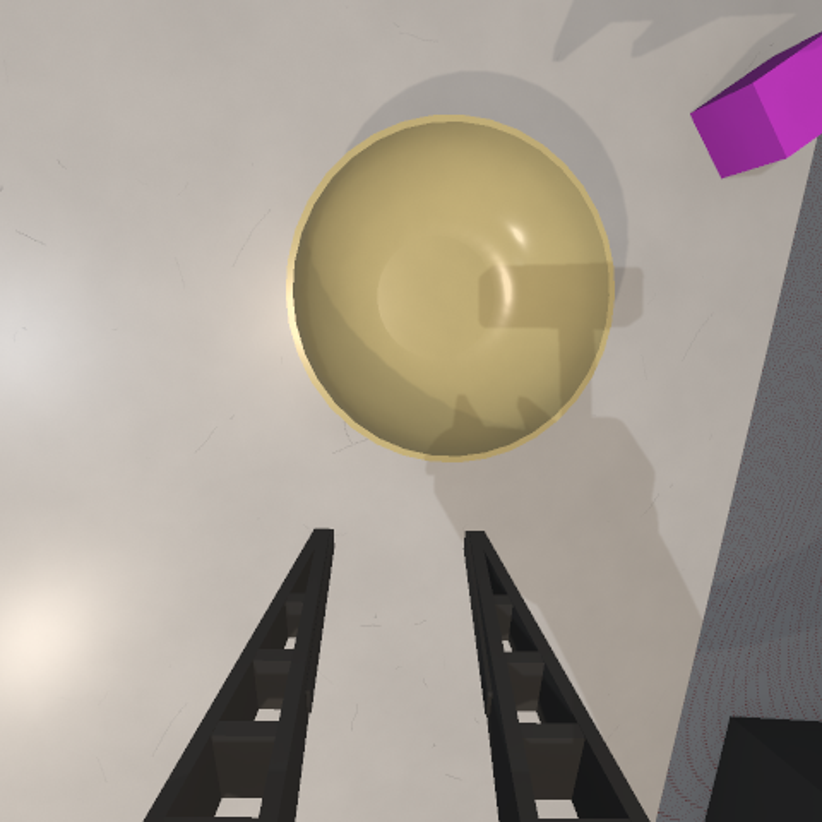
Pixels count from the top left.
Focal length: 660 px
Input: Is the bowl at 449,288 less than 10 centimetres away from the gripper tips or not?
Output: no
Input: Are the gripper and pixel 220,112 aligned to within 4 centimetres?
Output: no
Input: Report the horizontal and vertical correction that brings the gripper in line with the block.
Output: 18.8 centimetres to the right / 6.6 centimetres up
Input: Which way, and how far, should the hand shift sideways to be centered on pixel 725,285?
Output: 18.7 centimetres to the right
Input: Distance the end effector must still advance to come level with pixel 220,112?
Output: 24.1 centimetres
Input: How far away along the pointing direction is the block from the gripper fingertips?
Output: 25.3 centimetres
